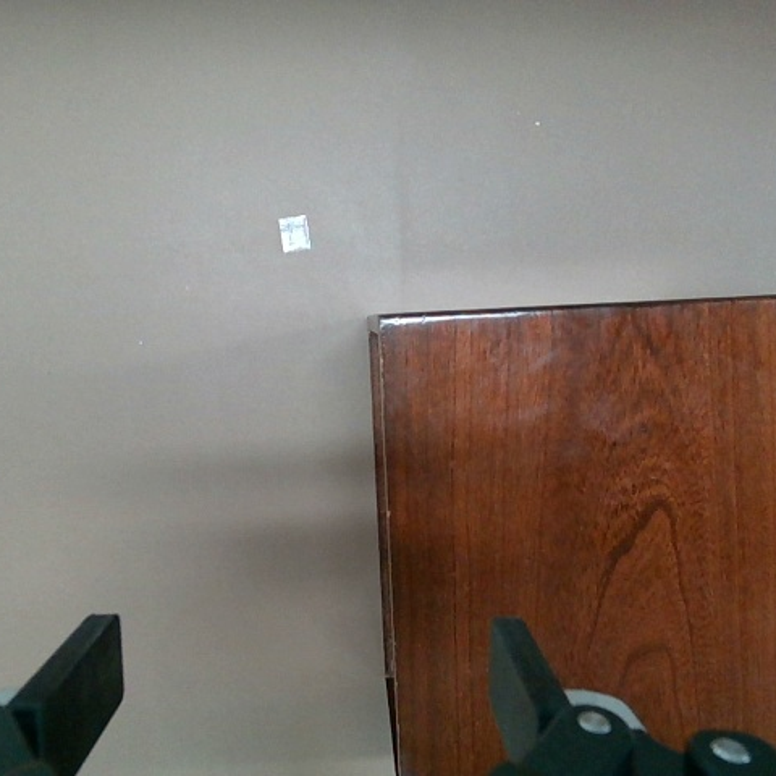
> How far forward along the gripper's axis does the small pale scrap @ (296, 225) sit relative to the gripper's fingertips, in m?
0.396 m
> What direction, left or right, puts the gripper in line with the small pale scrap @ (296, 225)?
Left
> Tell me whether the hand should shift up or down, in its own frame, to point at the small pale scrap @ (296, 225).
Up
